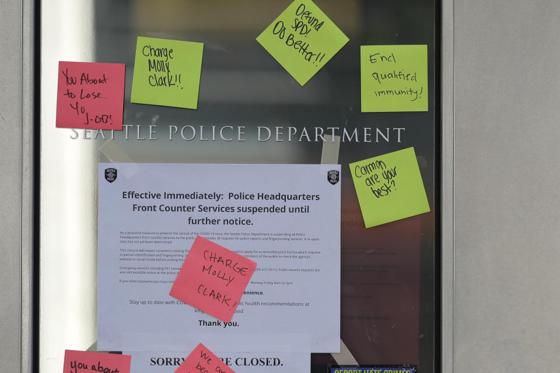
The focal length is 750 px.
(1) Measured side to side, is the yellow-green sticky note seen at (389, 187) larger than 2 inches?
Solution: Yes
(2) Measured side to side, is the white printed notice seen at (228, 221) larger than 20 inches?
Solution: No
(3) Measured side to side, is the pink sticky note seen at (212, 278) larger than 2 inches?
Solution: Yes
(4) Between the pink sticky note seen at (212, 278) and the white printed notice seen at (228, 221), how far is it in inches?
Solution: 2.7 inches
(5) What distance separates the yellow-green sticky note seen at (389, 187) from the camera in inches?
Solution: 33.9 inches
